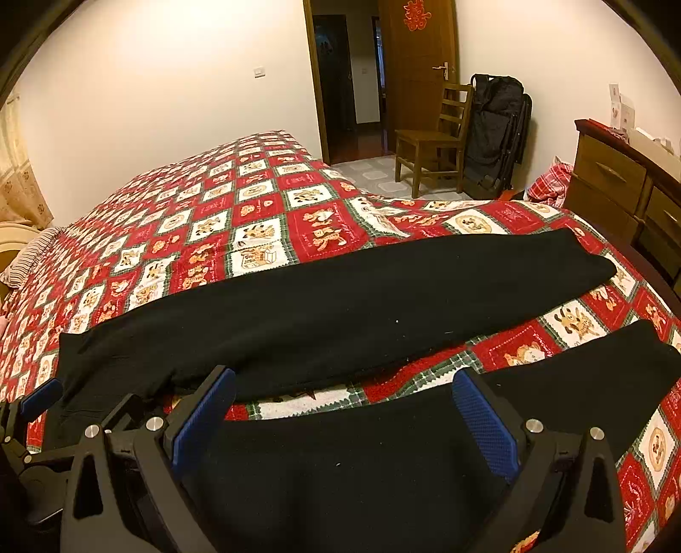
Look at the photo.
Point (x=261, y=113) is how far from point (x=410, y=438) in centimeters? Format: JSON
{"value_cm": 217.3}

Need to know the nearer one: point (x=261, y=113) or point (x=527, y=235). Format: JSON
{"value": "point (x=527, y=235)"}

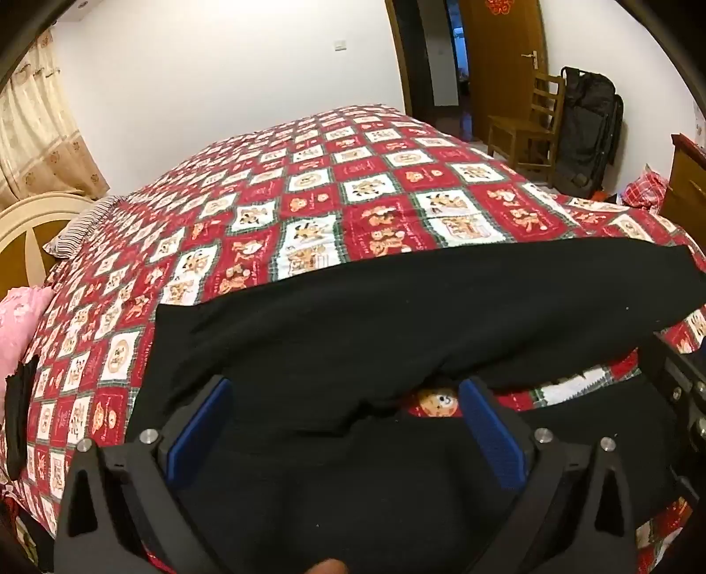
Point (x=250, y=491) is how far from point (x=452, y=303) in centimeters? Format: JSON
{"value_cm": 20.2}

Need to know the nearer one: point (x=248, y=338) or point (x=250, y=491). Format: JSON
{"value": "point (x=250, y=491)"}

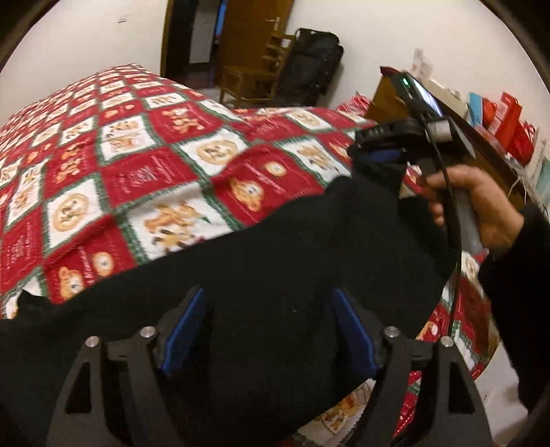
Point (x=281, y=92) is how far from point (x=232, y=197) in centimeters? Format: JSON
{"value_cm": 166.8}

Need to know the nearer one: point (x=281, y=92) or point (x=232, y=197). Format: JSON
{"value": "point (x=232, y=197)"}

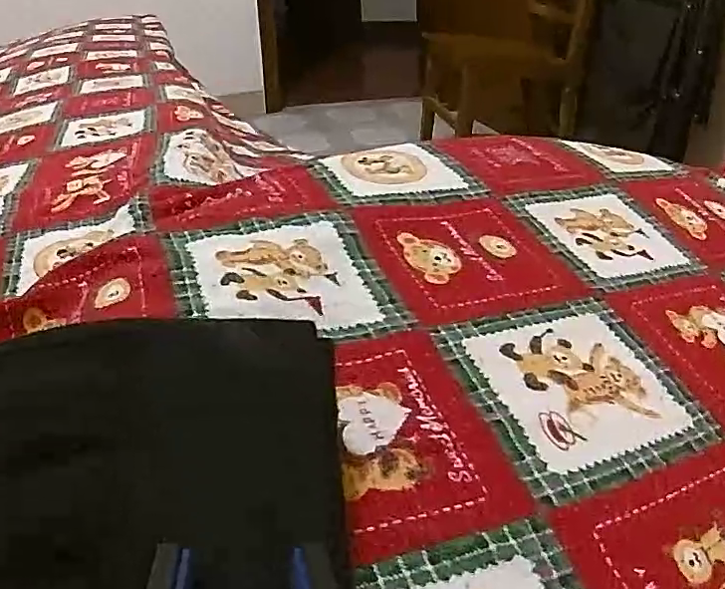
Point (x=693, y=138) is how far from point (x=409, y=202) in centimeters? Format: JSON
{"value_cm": 135.8}

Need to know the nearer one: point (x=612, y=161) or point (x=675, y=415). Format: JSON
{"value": "point (x=675, y=415)"}

